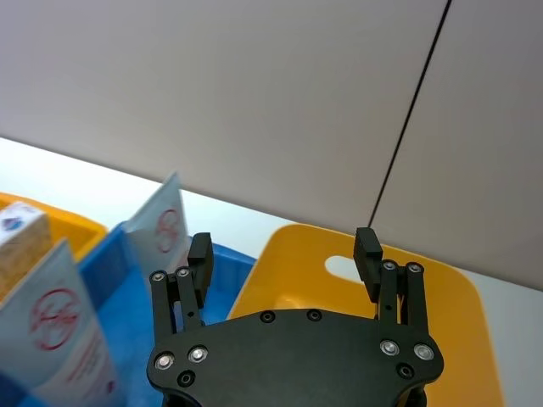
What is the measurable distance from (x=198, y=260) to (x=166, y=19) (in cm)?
32.9

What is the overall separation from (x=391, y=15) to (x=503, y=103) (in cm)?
14.2

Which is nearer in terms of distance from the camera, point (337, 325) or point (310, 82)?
point (337, 325)

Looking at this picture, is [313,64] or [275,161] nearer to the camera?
[313,64]

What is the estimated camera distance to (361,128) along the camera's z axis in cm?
38.3

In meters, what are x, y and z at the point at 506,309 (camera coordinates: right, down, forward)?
(0.284, 0.131, 0.401)

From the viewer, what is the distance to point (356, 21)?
1.051 feet

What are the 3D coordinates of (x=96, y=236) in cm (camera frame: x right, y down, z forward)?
(-19.2, 3.7, 36.1)

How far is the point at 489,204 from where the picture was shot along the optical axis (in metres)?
0.397

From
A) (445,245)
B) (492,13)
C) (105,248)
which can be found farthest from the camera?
(445,245)

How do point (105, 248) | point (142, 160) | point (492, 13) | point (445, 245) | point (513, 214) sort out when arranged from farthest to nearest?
1. point (142, 160)
2. point (445, 245)
3. point (513, 214)
4. point (105, 248)
5. point (492, 13)

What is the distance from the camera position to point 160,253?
267 millimetres

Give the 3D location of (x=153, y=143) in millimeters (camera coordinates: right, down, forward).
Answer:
(-179, -88, 500)

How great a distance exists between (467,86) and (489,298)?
261 millimetres

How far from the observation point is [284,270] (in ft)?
1.168

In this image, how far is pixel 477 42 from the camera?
305 mm

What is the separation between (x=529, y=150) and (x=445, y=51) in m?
0.142

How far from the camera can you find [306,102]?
0.382m

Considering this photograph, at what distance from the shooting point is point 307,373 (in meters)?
0.100

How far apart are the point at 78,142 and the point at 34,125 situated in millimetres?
85

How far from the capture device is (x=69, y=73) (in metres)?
0.462

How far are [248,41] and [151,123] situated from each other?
0.196 m

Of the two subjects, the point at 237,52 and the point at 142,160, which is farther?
the point at 142,160
